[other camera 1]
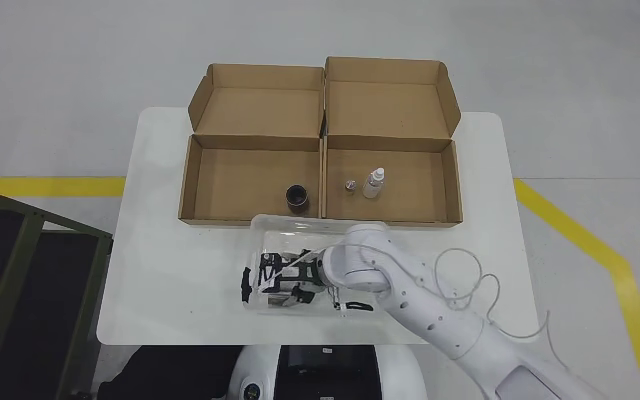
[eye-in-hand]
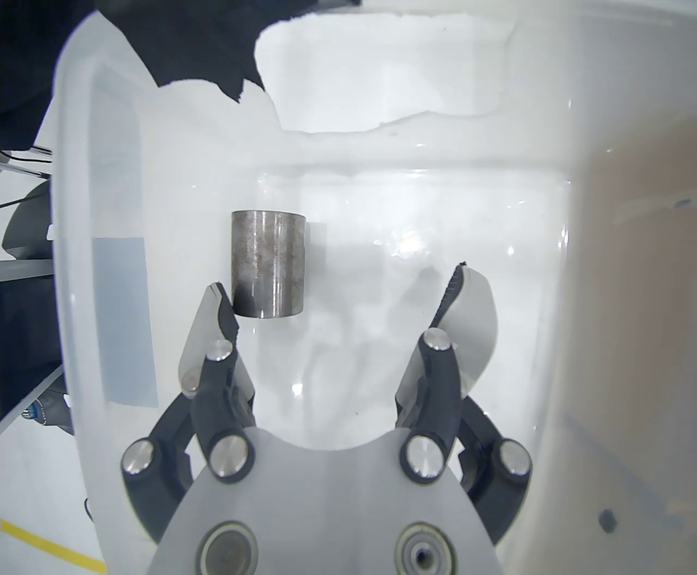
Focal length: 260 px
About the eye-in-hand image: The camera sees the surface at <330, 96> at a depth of 143 mm.
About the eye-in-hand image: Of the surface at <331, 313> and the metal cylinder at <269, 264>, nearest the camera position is the metal cylinder at <269, 264>.
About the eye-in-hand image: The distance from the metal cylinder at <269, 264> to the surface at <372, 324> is 68 mm.
